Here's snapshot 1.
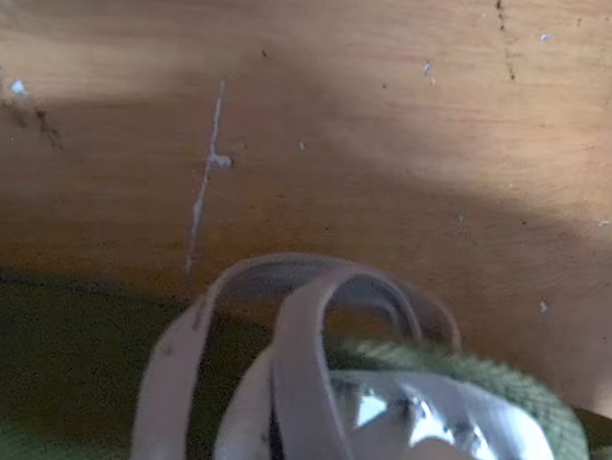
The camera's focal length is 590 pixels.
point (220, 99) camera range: 5.9 in.
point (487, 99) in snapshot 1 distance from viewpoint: 6.6 in.
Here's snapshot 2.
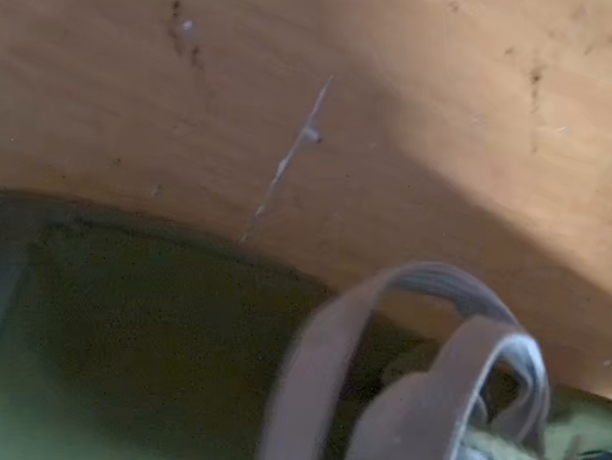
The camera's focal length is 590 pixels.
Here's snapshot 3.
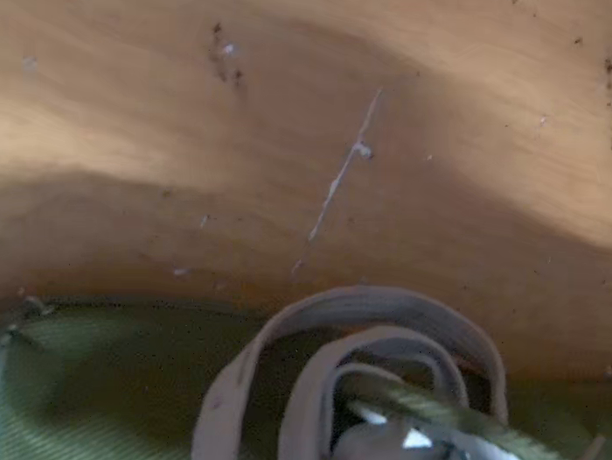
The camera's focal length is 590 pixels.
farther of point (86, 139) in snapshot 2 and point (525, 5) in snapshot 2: Point (525, 5) in snapshot 2.
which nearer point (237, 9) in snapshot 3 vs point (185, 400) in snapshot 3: Point (185, 400) in snapshot 3.
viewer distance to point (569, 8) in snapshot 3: 7.0 in.
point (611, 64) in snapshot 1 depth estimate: 6.9 in.
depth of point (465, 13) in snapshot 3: 6.8 in.
